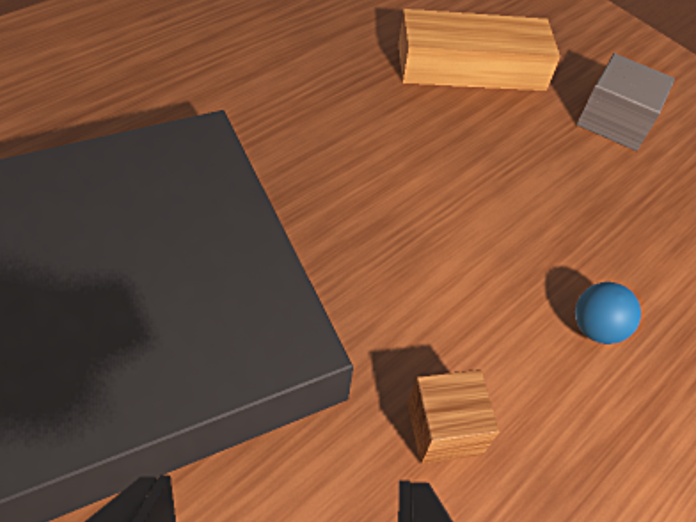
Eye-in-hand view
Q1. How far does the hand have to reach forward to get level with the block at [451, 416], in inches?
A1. About 4 in

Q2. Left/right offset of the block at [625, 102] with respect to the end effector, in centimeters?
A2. Right by 14 cm

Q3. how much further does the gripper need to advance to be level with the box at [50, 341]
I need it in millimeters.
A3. About 109 mm

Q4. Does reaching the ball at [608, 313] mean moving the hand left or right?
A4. Right

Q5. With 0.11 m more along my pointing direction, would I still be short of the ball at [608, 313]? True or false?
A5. True

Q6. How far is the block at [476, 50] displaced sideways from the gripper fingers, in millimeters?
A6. Right by 63 mm

